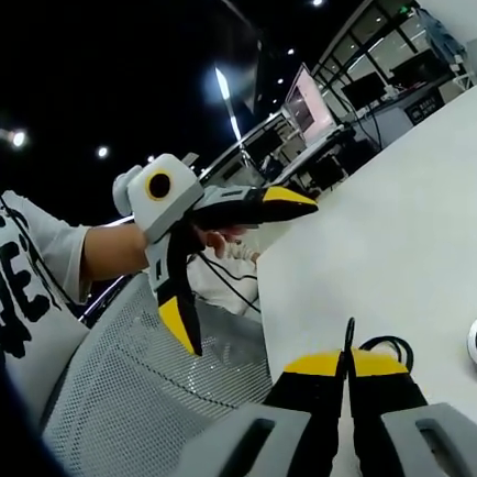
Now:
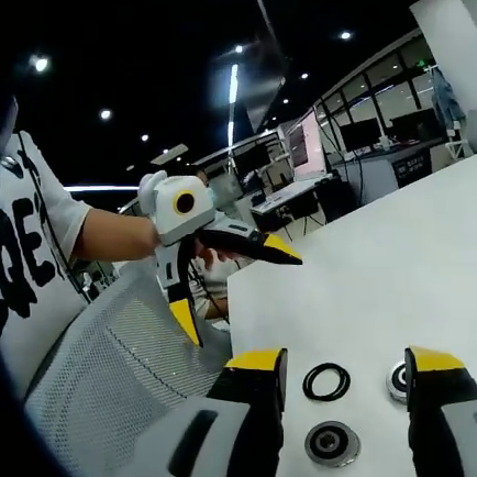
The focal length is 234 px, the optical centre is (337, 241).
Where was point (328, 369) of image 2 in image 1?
[380, 343]
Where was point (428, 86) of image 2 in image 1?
[418, 30]
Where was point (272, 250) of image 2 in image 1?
[274, 203]
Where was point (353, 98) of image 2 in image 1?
[347, 60]
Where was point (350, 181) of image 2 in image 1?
[367, 138]
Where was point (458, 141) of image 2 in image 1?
[465, 74]
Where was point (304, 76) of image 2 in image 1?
[291, 51]
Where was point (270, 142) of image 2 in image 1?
[278, 124]
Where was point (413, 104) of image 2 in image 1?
[409, 50]
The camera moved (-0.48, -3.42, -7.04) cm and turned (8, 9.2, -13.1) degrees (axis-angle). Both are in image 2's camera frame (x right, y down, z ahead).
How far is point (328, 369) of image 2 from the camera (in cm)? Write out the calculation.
In image 1: (380, 343)
Lens distortion: too large to triangulate
Depth ≈ 22.3 cm
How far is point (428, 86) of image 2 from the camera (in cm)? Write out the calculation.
In image 1: (418, 30)
Lens distortion: too large to triangulate
Depth ≈ 268.6 cm
